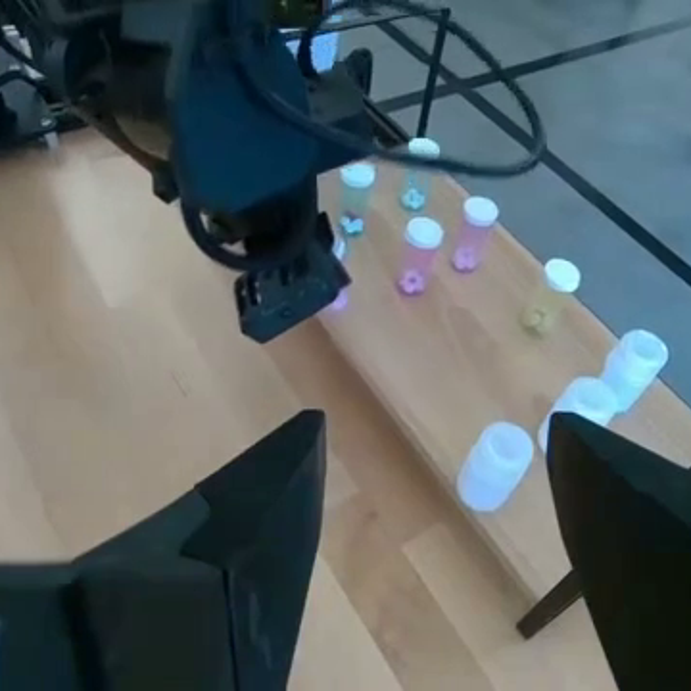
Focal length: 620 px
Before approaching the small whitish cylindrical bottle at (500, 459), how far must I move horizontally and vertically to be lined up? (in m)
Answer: Correction is 0.059 m to the right and 0.133 m down.
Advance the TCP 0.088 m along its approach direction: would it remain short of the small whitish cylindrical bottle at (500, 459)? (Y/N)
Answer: Y.
